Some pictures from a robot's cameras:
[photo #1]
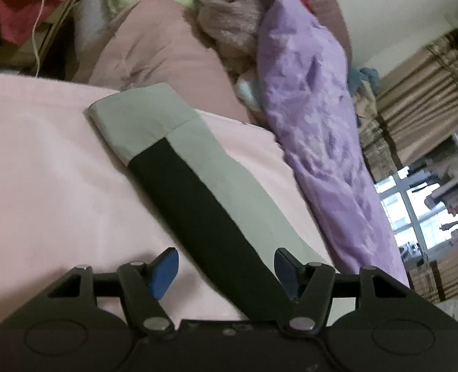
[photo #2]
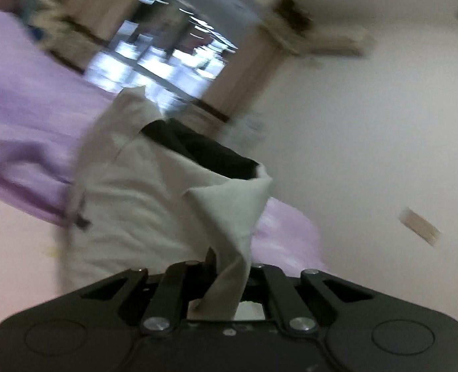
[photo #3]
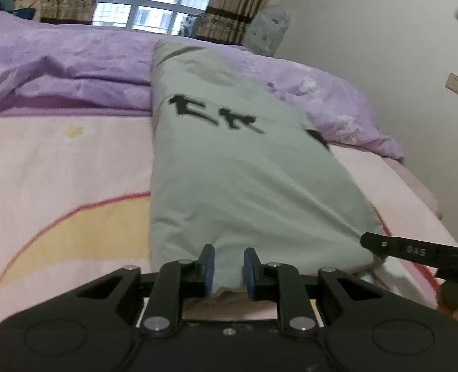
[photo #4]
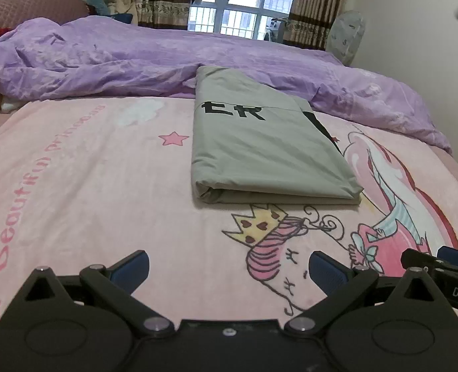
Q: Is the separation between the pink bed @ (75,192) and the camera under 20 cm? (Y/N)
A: N
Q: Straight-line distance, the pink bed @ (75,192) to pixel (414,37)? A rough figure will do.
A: 230 cm
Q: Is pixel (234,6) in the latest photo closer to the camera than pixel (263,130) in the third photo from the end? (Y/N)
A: N
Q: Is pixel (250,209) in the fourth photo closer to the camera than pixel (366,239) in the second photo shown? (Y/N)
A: Y
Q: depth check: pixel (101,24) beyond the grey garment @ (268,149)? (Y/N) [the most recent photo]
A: Y
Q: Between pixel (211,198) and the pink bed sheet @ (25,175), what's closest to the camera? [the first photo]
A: the pink bed sheet @ (25,175)
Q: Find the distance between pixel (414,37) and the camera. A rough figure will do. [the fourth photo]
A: 127 cm
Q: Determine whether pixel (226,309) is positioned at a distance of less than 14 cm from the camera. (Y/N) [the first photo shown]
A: N
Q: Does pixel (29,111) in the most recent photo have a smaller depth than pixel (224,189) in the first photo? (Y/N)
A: N
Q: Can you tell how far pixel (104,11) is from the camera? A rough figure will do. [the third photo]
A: 254 cm
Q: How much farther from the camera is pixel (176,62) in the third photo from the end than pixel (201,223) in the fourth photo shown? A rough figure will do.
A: 290 cm
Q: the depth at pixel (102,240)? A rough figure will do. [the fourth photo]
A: 26 cm
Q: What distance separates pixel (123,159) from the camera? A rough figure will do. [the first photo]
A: 18 cm
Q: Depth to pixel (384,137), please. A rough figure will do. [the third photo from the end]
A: 145 cm
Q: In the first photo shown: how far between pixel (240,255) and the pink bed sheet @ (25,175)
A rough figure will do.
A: 18 cm
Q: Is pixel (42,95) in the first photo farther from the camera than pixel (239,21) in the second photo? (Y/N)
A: N
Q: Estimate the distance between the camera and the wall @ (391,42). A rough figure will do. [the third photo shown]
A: 112 cm
